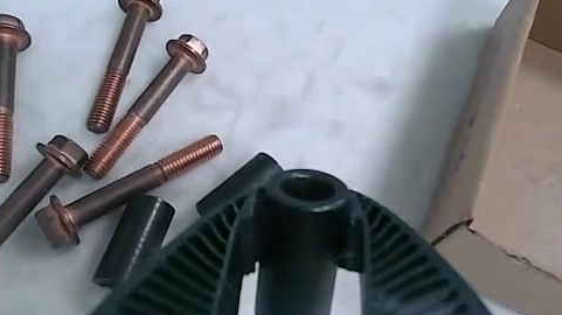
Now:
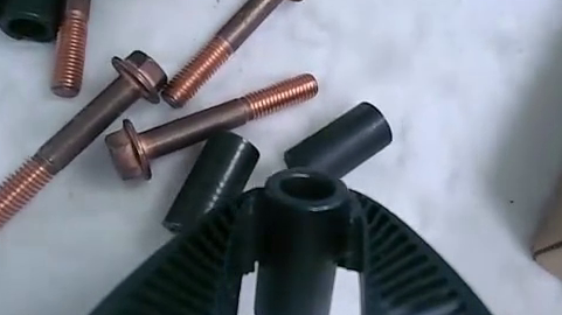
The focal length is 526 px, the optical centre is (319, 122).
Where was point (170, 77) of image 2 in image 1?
[90, 154]
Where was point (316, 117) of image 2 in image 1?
[222, 170]
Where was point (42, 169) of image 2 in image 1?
out of view
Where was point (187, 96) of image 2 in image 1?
[107, 167]
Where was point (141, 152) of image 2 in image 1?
[68, 221]
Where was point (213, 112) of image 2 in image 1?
[130, 179]
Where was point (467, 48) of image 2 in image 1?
[349, 95]
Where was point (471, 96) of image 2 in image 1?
[355, 135]
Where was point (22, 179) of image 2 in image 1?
out of view
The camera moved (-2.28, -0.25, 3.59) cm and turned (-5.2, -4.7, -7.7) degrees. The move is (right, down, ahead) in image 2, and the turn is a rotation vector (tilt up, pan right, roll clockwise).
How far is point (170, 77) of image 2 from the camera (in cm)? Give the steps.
Match in image 1: (90, 154)
Lens distortion: small
Without the rotation = (90, 154) rotated by (5.2, 4.7, 7.7) degrees = (140, 79)
Disparity in x = 140 − 170 = -30 px
Pixels from centre = 140 − 319 = -179 px
Depth = (focal length × move right − pixels from centre × move ahead) ÷ disparity = (526 × (-2.28) − (-179) × 3.59) ÷ (-30) = (-1199.28 − (-642.61)) ÷ (-30) = -556.67 ÷ (-30) = 18.6 cm
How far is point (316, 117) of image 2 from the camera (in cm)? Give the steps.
Match in image 1: (222, 170)
Lens distortion: small
Without the rotation = (222, 170) rotated by (5.2, 4.7, 7.7) degrees = (264, 112)
Disparity in x = 264 − 316 = -52 px
Pixels from centre = 264 − 319 = -55 px
Depth = (focal length × move right − pixels from centre × move ahead) ÷ disparity = (526 × (-2.28) − (-55) × 3.59) ÷ (-52) = (-1199.28 − (-197.45)) ÷ (-52) = -1001.83 ÷ (-52) = 19.3 cm
